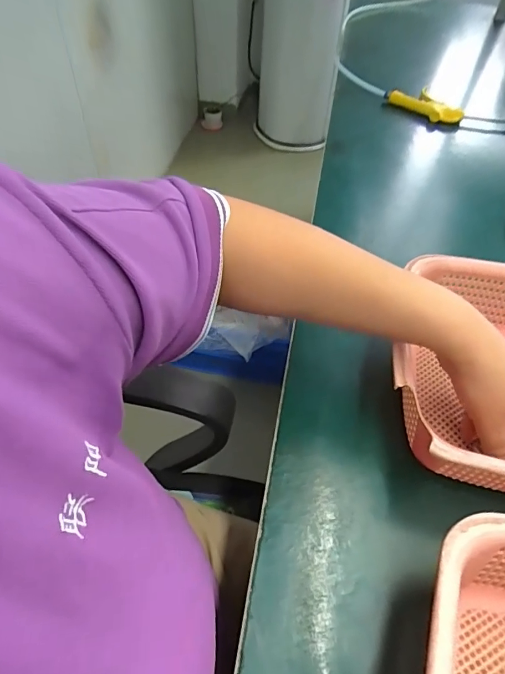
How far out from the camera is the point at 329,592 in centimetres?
29.3

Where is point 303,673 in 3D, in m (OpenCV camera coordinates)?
(0.031, 0.202, 0.265)

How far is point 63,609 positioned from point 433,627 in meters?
0.177

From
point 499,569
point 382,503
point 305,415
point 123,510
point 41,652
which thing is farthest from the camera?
point 305,415

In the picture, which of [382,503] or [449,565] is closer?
[449,565]

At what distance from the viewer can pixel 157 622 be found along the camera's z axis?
0.219 meters

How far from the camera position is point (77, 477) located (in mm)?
193

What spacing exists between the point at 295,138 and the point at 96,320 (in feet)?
6.689

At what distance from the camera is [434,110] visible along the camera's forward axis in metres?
0.699

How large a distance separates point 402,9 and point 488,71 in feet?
1.044

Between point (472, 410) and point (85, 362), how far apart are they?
260 mm

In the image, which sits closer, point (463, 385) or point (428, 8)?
point (463, 385)

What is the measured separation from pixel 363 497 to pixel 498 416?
0.117 m

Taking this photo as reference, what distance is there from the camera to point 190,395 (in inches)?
19.46

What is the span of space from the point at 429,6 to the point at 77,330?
1.226 meters

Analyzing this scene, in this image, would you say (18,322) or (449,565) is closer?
(18,322)

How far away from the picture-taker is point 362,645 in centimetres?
27.3

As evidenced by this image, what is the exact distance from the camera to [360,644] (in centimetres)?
27.4

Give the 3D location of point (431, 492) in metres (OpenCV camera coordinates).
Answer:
(0.139, 0.120, 0.336)

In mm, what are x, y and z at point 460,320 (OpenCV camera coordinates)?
(135, -11, 278)

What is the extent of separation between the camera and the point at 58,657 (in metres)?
0.175

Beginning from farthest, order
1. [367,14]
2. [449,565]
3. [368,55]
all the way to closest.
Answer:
[368,55] → [367,14] → [449,565]

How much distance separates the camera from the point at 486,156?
1.240m
